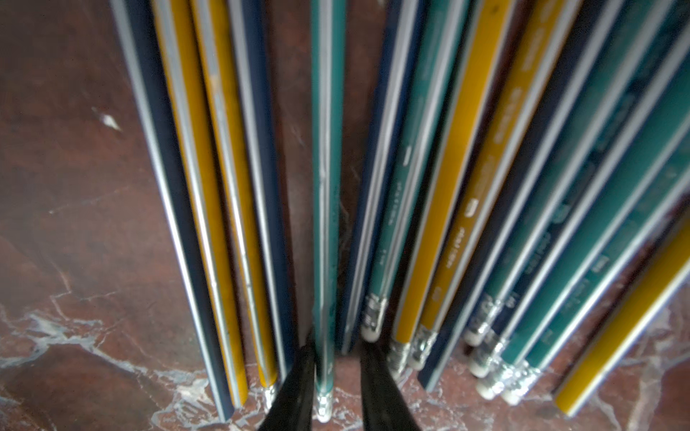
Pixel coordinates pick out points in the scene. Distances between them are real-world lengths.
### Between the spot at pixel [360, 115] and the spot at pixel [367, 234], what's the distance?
29 millimeters

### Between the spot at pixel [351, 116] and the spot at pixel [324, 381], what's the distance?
87 millimeters

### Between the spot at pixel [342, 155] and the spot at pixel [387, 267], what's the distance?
32 millimeters

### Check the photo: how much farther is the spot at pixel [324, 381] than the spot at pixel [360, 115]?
31 millimeters

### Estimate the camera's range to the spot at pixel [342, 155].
65 millimeters

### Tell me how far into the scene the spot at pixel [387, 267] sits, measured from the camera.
70 millimeters

